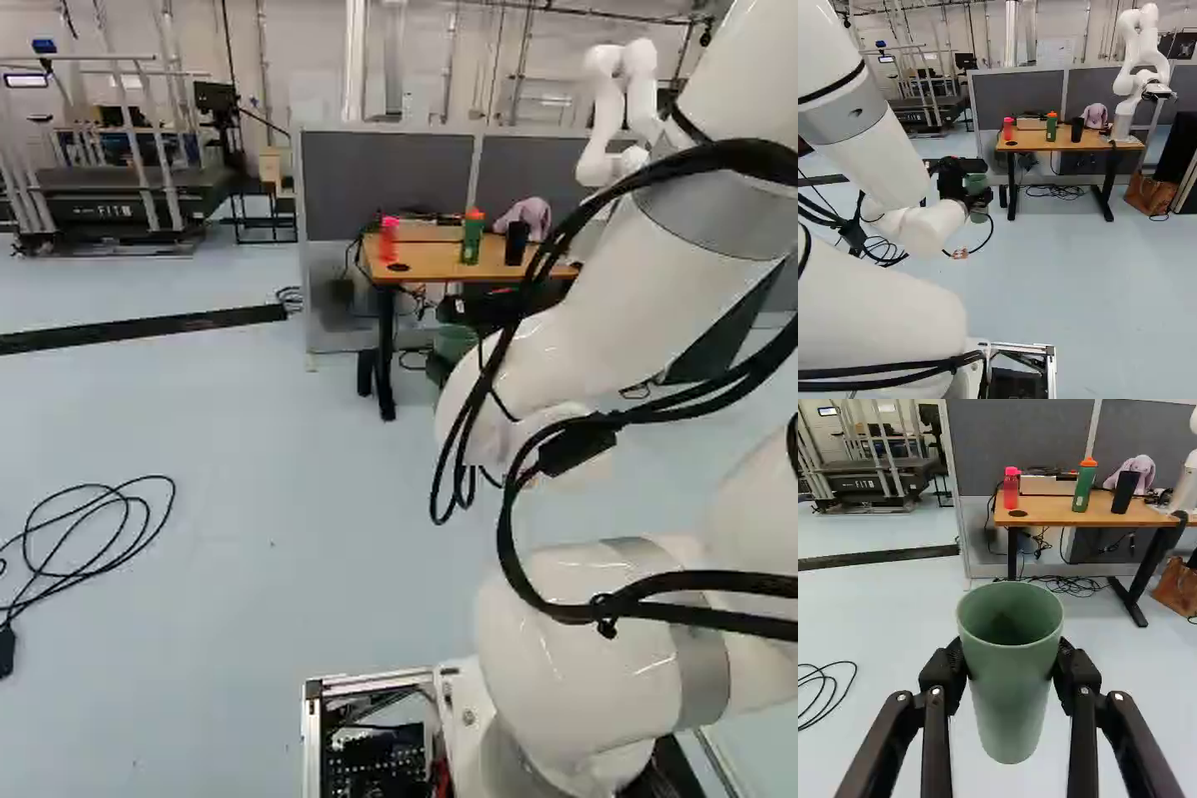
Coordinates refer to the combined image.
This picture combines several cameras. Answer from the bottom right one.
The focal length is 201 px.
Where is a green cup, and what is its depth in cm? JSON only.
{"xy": [1011, 688], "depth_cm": 13.5}
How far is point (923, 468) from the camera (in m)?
2.730
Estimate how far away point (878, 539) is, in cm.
230.6
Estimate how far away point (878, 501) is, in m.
2.943
